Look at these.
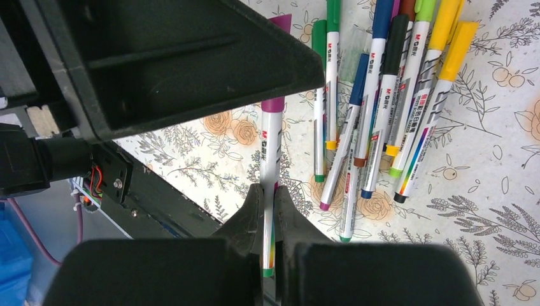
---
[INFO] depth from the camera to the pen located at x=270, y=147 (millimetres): 133
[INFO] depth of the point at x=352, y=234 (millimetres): 256
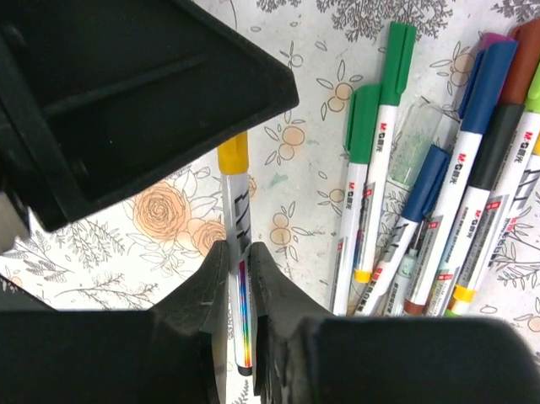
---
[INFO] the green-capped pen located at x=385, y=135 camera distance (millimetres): 197
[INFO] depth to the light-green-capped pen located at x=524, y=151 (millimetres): 185
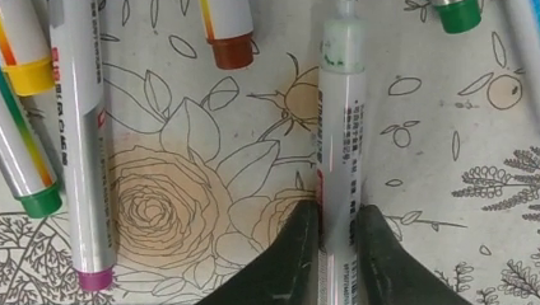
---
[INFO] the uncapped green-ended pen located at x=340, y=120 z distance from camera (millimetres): 128
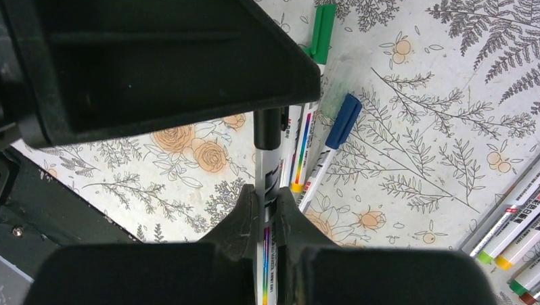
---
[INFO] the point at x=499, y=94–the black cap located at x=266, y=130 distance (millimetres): 187
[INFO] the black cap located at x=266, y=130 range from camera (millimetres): 113
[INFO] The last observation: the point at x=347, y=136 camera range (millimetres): 217
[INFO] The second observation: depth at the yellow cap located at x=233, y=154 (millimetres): 122
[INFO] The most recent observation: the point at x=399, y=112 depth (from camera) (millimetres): 216
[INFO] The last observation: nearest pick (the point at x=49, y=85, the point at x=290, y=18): point at x=49, y=85
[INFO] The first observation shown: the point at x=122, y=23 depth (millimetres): 89
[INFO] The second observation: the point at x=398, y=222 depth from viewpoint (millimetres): 209
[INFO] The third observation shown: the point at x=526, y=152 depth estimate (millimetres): 139
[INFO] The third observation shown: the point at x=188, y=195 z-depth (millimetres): 152
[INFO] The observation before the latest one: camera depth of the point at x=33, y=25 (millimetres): 128
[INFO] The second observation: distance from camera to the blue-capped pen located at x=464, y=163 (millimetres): 183
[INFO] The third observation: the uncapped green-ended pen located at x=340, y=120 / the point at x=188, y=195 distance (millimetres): 49
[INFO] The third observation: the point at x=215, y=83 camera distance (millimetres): 138
